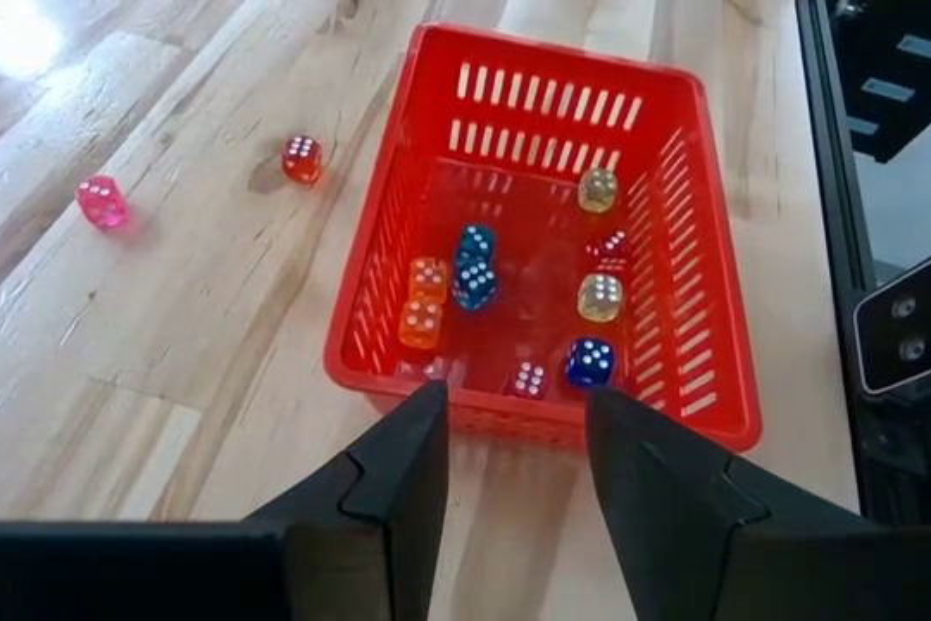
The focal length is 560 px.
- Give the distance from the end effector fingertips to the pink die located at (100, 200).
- Distance is 18.6 centimetres.
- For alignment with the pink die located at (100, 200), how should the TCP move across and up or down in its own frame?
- Move 14.6 centimetres to the left and 2.5 centimetres up.
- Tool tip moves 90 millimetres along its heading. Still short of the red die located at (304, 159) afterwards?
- yes
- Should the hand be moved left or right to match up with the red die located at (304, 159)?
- Left.
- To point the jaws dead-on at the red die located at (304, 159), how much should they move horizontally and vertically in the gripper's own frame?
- To center the red die located at (304, 159) on the tool axis, the gripper moves 7.7 centimetres to the left and 3.7 centimetres up.
